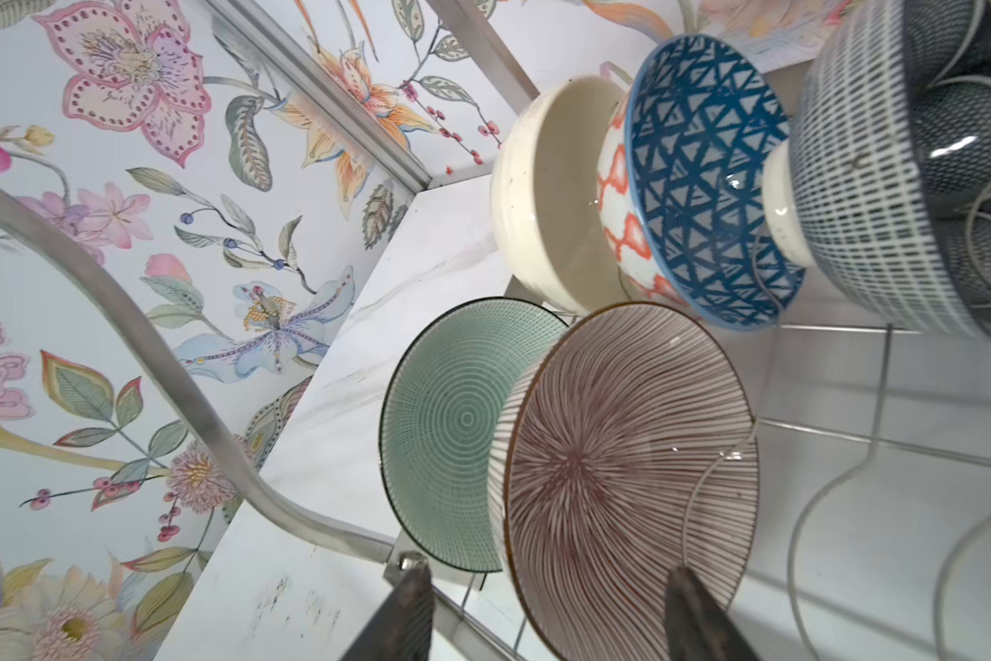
[request] Compute the distance from the fingertips to the blue lattice bowl at pixel 699,180. Answer in a sentence.
[reply] I estimate 8.3 inches.
[request] Compute the distance from the fingertips to the pale green bowl at pixel 449,431. Answer in a sentence.
[reply] I estimate 4.7 inches.
[request] Compute the distance from the fingertips to the mauve ribbed bowl at pixel 620,490. Answer in a sentence.
[reply] I estimate 4.0 inches.
[request] Compute the distance from the fingertips to the dark navy bowl at pixel 916,151. Answer in a sentence.
[reply] I estimate 5.1 inches.
[request] Compute the distance from the fingertips to the cream bowl at pixel 543,187. Answer in a sentence.
[reply] I estimate 6.1 inches.
